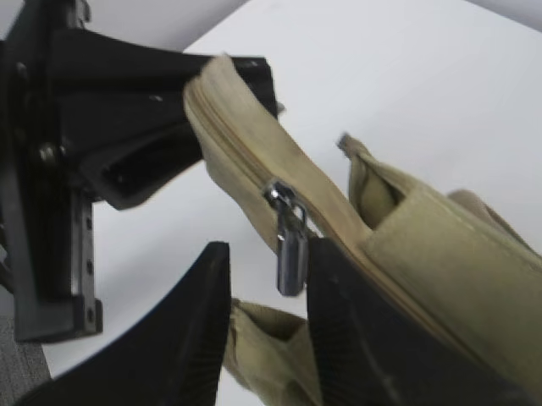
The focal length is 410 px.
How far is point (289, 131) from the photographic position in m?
0.433

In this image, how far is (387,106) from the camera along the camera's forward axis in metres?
0.406

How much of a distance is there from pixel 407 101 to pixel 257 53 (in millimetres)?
200

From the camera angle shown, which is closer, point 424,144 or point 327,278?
point 327,278

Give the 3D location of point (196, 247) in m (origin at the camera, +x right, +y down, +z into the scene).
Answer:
(-0.073, 0.058, 0.399)

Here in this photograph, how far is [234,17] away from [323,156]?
0.879ft

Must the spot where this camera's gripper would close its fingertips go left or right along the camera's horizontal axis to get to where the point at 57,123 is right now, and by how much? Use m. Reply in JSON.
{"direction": "left", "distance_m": 0.075}

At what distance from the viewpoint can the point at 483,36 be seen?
1.332 ft

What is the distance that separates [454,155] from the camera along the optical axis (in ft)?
1.176

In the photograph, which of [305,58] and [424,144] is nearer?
[424,144]

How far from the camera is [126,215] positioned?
45.0 centimetres

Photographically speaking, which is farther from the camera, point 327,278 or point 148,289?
point 148,289

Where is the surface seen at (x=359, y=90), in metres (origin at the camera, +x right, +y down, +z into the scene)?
(0.089, -0.099, 0.427)

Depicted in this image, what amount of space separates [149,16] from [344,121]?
33.0cm

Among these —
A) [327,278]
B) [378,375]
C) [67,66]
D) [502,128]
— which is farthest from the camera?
[502,128]

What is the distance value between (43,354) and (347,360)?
423 mm

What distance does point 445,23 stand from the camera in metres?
0.430

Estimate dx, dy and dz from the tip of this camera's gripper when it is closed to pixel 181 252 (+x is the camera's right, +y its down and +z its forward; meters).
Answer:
(-0.087, 0.038, 0.282)

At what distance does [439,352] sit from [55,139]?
137mm

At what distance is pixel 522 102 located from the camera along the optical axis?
0.360 m

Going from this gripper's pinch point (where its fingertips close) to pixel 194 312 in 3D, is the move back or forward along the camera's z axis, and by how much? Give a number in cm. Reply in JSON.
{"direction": "back", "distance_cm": 4.0}

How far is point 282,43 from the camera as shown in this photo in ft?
1.640

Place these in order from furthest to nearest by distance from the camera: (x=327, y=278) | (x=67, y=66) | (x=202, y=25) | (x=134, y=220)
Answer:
1. (x=202, y=25)
2. (x=134, y=220)
3. (x=67, y=66)
4. (x=327, y=278)

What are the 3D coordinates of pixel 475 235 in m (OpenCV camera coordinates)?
(0.071, 0.017, 0.146)

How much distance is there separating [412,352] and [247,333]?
0.088m

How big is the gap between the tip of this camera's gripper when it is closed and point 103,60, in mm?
99

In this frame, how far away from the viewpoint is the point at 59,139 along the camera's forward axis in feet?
0.480
